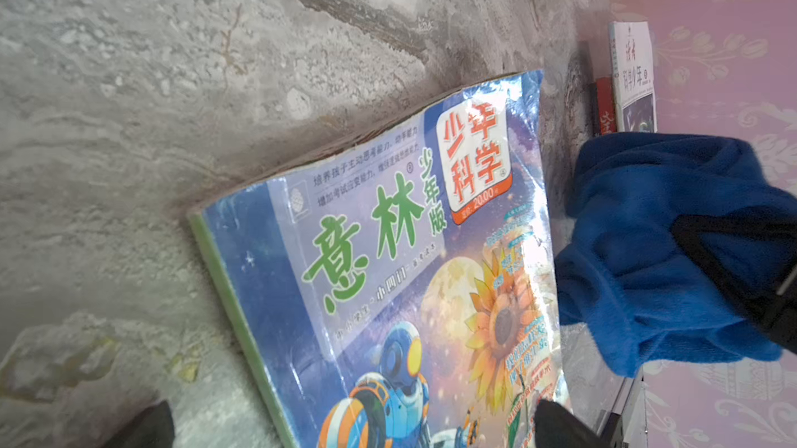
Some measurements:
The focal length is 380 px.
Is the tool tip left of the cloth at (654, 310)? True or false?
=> True
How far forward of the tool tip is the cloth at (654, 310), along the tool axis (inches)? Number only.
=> 5.2
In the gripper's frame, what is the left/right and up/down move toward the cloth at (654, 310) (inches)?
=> right 7.9, down 3.2
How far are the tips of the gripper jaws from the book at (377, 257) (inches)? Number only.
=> 2.4
